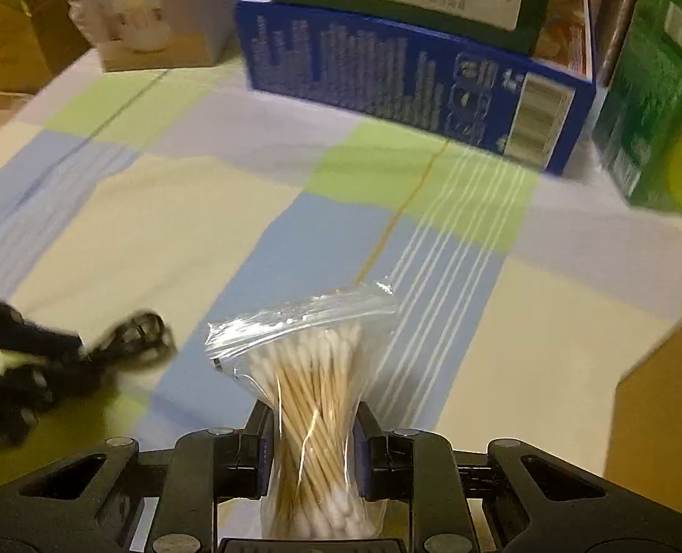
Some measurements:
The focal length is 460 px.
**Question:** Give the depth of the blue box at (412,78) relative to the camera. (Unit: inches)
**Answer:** 12.7 inches

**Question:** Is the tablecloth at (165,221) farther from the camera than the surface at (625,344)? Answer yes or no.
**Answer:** yes

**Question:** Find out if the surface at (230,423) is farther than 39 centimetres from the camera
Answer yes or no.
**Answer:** no

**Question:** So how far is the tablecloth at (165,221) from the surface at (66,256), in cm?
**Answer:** 7.9 centimetres

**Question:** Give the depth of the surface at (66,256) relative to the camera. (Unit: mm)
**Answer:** 293 millimetres

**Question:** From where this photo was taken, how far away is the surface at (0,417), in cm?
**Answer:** 14.4 centimetres

